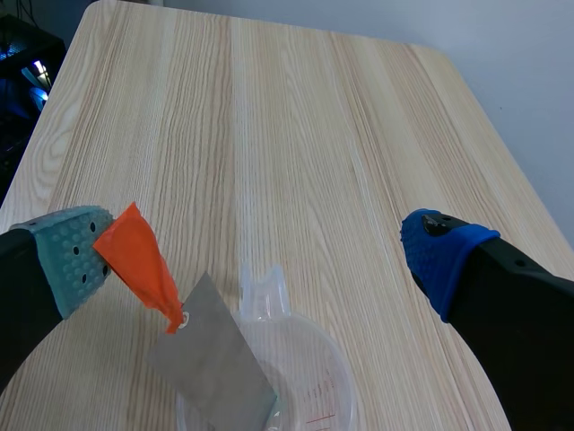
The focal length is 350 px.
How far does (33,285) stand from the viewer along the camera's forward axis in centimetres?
8.4

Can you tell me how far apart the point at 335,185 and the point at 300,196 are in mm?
47

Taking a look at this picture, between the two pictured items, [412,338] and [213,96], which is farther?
[213,96]

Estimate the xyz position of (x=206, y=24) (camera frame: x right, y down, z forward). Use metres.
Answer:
(-0.131, -0.288, 0.531)

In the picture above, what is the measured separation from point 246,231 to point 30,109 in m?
0.869

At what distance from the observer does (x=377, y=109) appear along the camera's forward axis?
0.493 meters

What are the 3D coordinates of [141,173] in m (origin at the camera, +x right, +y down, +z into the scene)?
(-0.151, -0.040, 0.350)

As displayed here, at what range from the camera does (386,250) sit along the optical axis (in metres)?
0.358

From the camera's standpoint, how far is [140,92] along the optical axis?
1.363ft

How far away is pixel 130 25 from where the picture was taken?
1.603ft

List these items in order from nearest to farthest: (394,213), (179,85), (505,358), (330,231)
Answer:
(505,358)
(330,231)
(394,213)
(179,85)

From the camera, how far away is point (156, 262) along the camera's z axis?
109 mm

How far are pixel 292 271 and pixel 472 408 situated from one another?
0.186m

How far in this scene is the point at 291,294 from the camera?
0.309 meters

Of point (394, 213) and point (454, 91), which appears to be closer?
point (394, 213)

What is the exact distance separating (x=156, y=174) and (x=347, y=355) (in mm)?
249

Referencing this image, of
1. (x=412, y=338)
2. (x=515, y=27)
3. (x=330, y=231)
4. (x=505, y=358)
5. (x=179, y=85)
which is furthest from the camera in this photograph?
(x=515, y=27)

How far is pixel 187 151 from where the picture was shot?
1.246 ft

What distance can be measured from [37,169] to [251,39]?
0.352 meters

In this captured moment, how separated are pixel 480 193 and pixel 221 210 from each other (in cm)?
31.9

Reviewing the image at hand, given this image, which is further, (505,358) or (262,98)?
(262,98)

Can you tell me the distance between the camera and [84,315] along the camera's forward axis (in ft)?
0.867

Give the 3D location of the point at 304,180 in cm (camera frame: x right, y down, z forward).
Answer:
(1.3, -3.6, 38.9)
